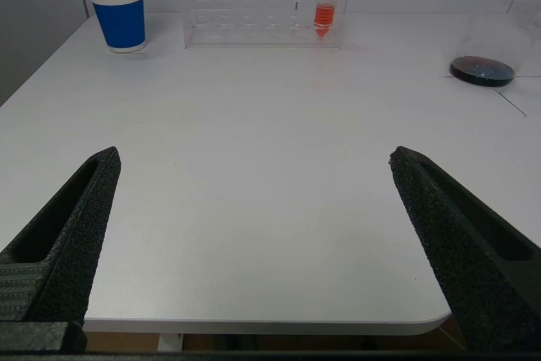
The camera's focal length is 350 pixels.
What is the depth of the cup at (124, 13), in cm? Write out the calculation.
True size ≈ 6.5 cm
Edges: (97, 15), (144, 13)
Size in pixels = √((144 − 97)² + (15 − 13)²) = 47 px
Distance from the camera = focal length × true size ÷ size in pixels = 350 × 6.5 ÷ 47 = 48.4 cm
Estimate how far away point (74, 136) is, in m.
0.36
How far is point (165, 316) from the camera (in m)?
0.21
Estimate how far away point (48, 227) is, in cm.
8.5
